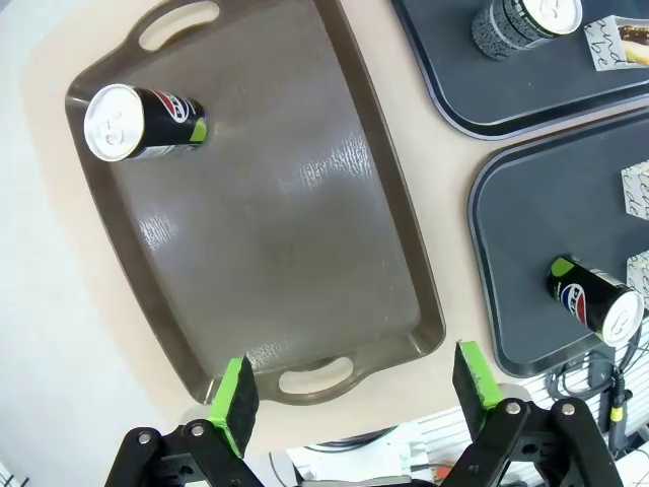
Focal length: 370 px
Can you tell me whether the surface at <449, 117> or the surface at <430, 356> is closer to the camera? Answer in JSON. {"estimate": "surface at <449, 117>"}
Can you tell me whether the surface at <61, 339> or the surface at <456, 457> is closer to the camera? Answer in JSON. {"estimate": "surface at <61, 339>"}
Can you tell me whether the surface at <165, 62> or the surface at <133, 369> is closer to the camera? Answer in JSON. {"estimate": "surface at <165, 62>"}
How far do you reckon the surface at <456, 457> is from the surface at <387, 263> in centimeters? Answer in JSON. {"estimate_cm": 52.1}
